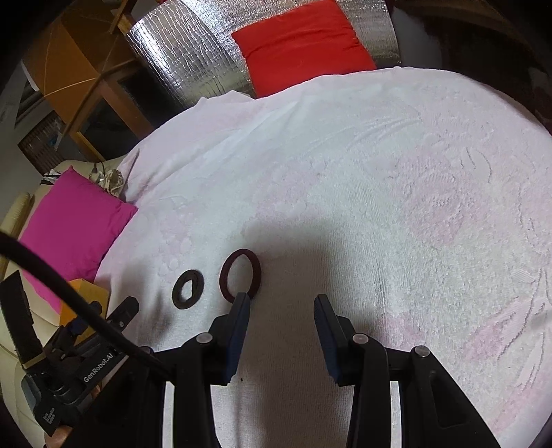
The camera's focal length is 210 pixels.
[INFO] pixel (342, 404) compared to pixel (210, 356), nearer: pixel (210, 356)
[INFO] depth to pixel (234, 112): 0.429 meters
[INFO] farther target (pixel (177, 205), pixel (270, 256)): pixel (177, 205)
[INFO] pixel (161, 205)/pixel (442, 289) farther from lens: pixel (161, 205)
